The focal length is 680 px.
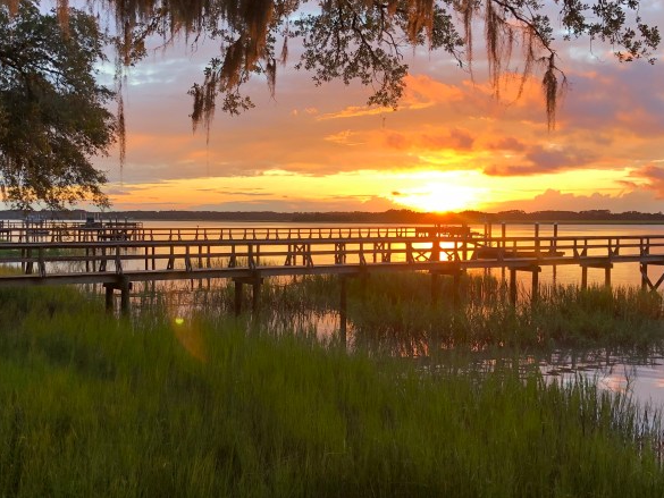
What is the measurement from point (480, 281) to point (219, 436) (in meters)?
21.2

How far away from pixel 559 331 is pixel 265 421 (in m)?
12.3

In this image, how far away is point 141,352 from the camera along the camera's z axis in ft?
33.8

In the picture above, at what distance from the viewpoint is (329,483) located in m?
5.22

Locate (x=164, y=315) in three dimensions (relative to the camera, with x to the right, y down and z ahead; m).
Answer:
(-3.76, 1.51, 15.00)

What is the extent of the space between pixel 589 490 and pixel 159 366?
5.92 m

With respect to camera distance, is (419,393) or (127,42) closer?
(127,42)

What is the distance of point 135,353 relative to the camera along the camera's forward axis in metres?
10.3

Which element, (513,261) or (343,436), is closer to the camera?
(343,436)

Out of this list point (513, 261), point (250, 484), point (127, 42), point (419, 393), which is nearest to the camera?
point (250, 484)

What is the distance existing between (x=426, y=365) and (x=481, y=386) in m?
2.63

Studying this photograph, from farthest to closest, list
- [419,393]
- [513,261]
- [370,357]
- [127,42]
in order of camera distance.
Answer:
[513,261]
[370,357]
[419,393]
[127,42]

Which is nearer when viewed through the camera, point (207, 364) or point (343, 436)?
point (343, 436)

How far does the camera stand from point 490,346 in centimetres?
1601

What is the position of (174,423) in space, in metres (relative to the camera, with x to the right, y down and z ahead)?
(-1.53, 1.70, 6.49)

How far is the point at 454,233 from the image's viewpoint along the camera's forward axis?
28.6 m

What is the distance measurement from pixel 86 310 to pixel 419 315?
330 inches

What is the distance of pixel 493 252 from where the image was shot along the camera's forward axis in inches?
1342

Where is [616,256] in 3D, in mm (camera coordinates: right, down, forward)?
(10916, 324, 26410)

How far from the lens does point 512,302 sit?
20.4 m

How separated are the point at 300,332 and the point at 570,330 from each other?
25.5ft

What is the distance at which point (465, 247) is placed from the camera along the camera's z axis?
2480 cm

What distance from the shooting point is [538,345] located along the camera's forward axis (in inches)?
644
